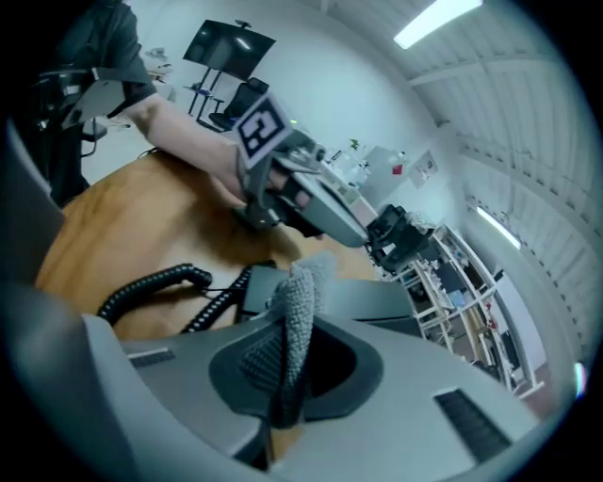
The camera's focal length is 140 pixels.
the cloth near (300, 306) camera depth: 3.3 inches
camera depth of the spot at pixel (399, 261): 60.7 inches
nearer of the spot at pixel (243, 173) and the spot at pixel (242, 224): the spot at pixel (243, 173)
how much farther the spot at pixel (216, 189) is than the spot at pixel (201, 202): 1.3 inches
